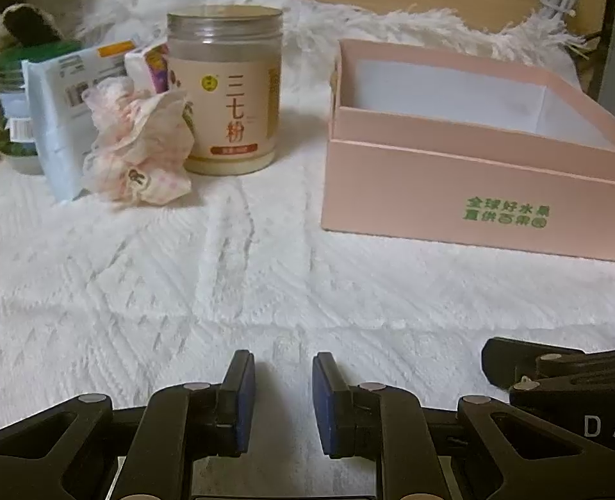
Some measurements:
Query: Any idea how far point column 614, row 144 is from point column 442, row 36? Measure in millimetres.
Result: About 209 mm
Query: Of the two, point column 528, row 236 and point column 560, row 29, which one is farther back?
Result: Point column 560, row 29
Query: Of point column 18, row 103 and point column 442, row 36, which lies nearer to the camera?
Result: Point column 18, row 103
Query: Ranking point column 614, row 144 and point column 576, row 361 by distance from the camera, which comes out farther?
Result: Point column 614, row 144
Query: How far does the camera sit from point column 311, row 231? Measure in millimetres.
Result: About 247 mm
Query: how far is point column 528, row 236 from point column 311, row 231 in real life
Measure in millimetres.
Result: About 118 mm
